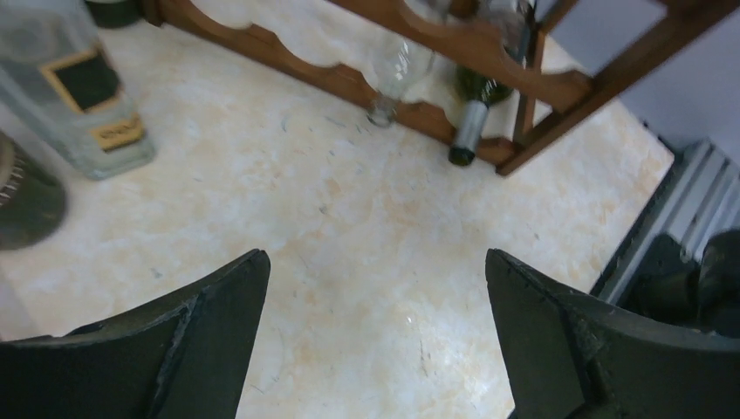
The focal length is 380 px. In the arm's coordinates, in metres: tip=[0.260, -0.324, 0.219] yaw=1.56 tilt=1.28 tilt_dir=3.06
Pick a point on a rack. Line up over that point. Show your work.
Rack: at (574, 92)
Spot straight below the gripper: (322, 321)
Error right in the image ≈ 0.193 m
Error up in the image ≈ 0.179 m
Image right, in the arm's axes = (cos(yaw), sin(yaw)) = (cos(1.56), sin(1.56)) = (0.011, 1.000)
Image up, in the arm's axes = (-sin(yaw), cos(yaw)) = (-1.000, 0.011)
Move = error right × image right + error up × image up = 0.193 × (0.011, 1.000) + 0.179 × (-1.000, 0.011) = (-0.177, 0.195) m
New position = tip + move = (0.260, -0.324) + (-0.177, 0.195) = (0.083, -0.129) m
Length of the move = √((-0.177)² + 0.195²) = 0.263 m
Lined up before the move (within 0.02 m)? 0.263 ≥ 0.02, so no
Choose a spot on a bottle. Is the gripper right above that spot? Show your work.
Bottle: at (63, 93)
Spot straight below the gripper: (322, 321)
Error right in the image ≈ -0.177 m
Error up in the image ≈ 0.114 m
Image right, in the arm's axes = (cos(yaw), sin(yaw)) = (cos(1.56), sin(1.56)) = (0.011, 1.000)
Image up, in the arm's axes = (-sin(yaw), cos(yaw)) = (-1.000, 0.011)
Move = error right × image right + error up × image up = -0.177 × (0.011, 1.000) + 0.114 × (-1.000, 0.011) = (-0.116, -0.176) m
New position = tip + move = (0.260, -0.324) + (-0.116, -0.176) = (0.144, -0.500) m
Length of the move = √((-0.116)² + (-0.176)²) = 0.211 m
Lined up (within 0.02 m)? 0.211 ≥ 0.02, so no
